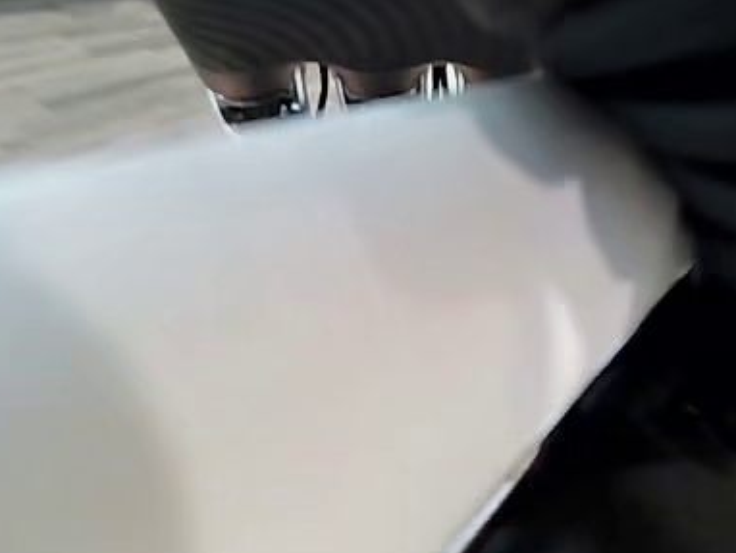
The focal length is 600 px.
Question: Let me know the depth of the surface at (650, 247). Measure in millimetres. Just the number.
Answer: 78

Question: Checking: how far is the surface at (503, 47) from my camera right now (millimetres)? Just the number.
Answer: 77

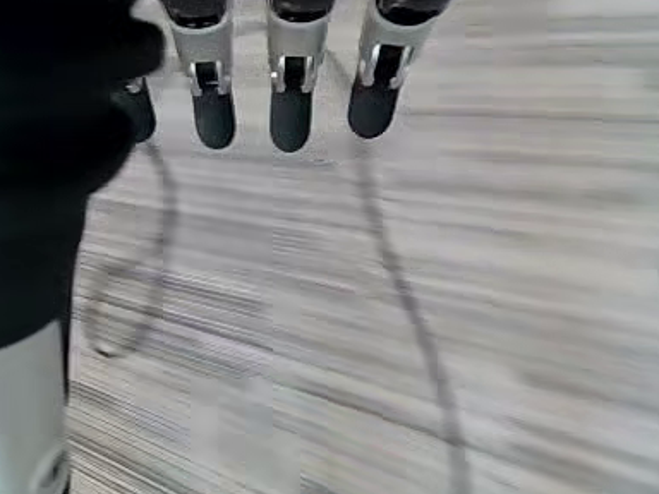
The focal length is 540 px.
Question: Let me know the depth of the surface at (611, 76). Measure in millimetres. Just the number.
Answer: 616

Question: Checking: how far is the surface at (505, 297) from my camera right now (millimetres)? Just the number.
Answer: 606

